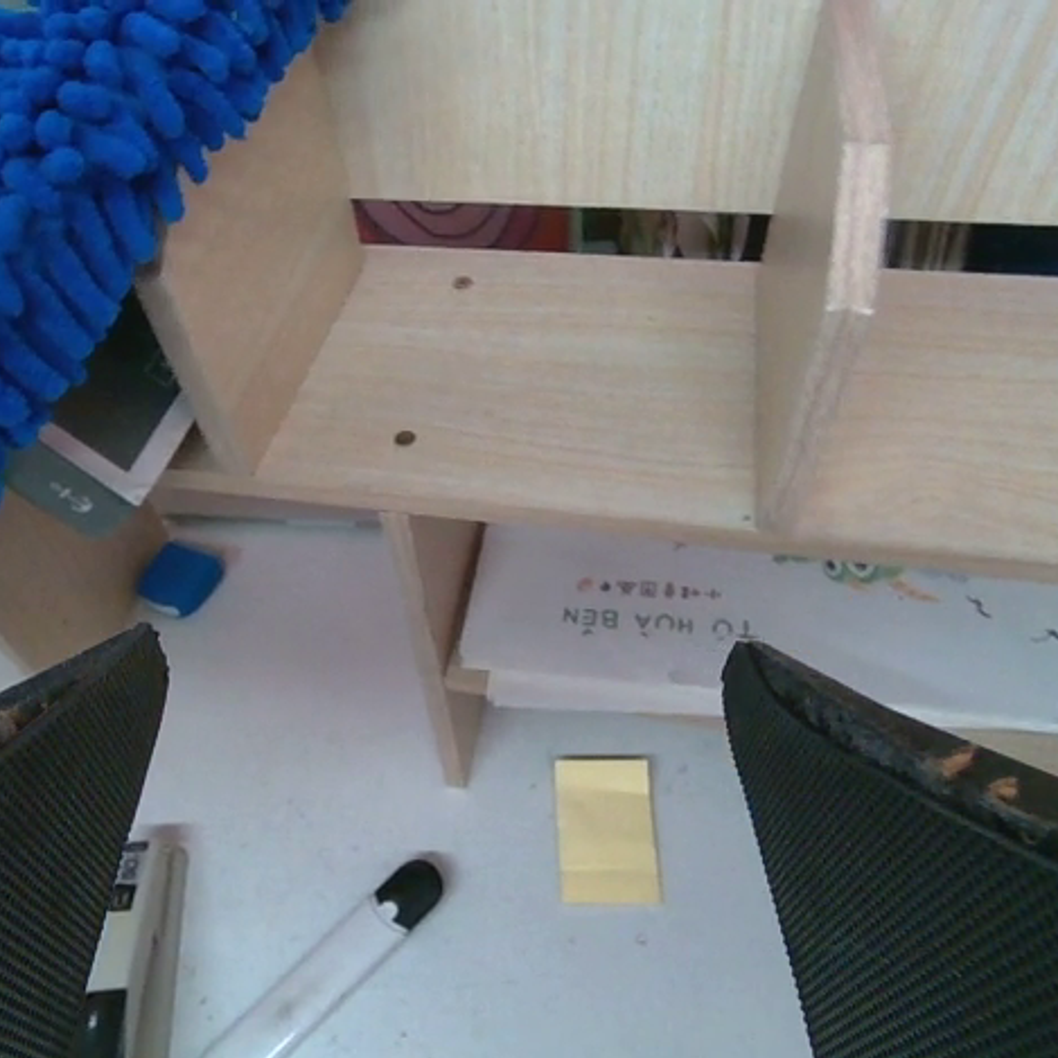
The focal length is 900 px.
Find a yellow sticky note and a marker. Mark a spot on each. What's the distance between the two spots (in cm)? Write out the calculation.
Yellow sticky note: at (603, 795), depth ≈ 48.9 cm
Marker: at (377, 926), depth ≈ 44.8 cm
Offset across the image ≈ 13.2 cm
Depth offset = 48.9 − 44.8 = 4.1 cm
Total distance = √(offset across the image² + depth offset²) = √(13.2² + 4.1²) = 13.8 cm
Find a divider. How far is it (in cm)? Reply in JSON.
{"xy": [820, 276], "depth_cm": 23.1}
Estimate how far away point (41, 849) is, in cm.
10.5
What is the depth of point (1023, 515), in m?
0.28
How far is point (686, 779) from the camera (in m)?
0.50
